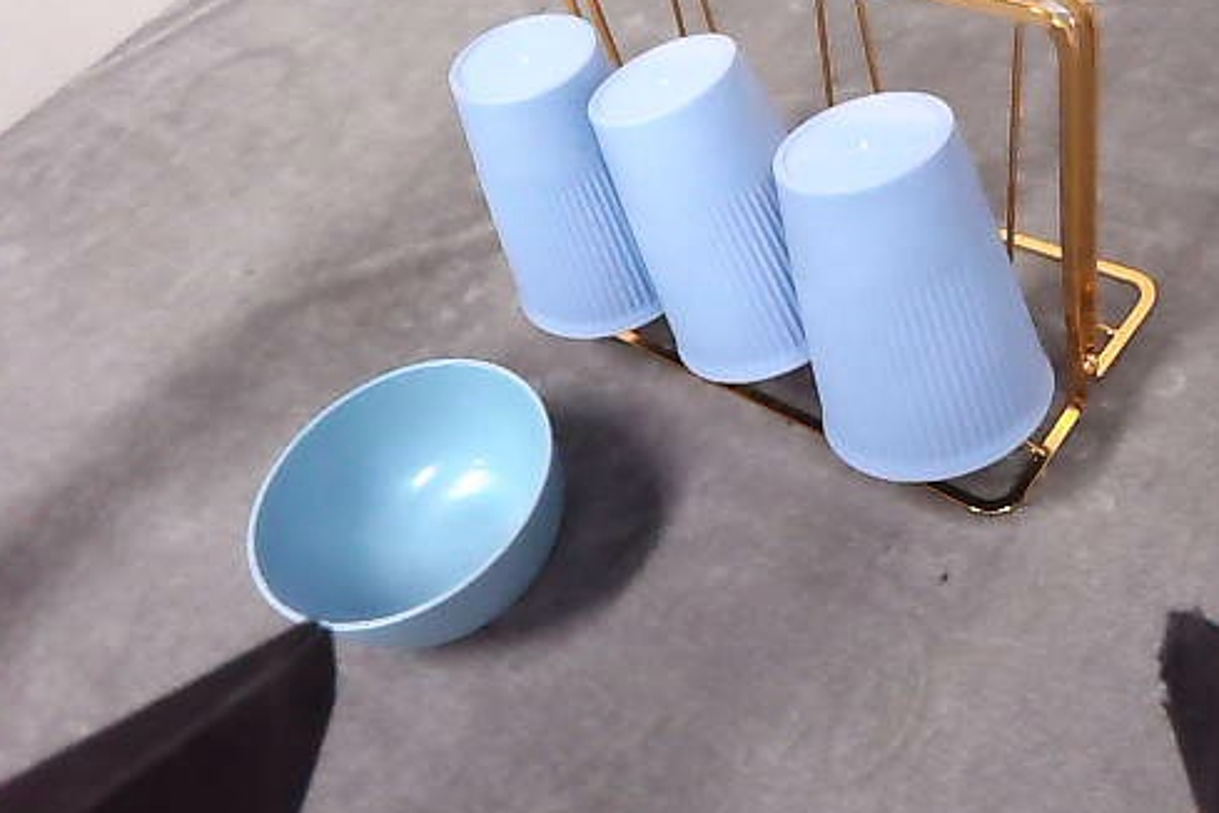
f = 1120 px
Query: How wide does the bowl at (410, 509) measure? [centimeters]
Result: 12.1cm
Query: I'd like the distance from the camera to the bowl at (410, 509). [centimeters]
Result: 46.4cm
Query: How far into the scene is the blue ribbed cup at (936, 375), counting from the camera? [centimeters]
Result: 34.6cm
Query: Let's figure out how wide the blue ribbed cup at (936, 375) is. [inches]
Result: 2.6in
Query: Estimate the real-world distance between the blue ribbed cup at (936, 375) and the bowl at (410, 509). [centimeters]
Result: 23.6cm
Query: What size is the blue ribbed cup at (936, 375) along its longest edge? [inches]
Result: 4.9in
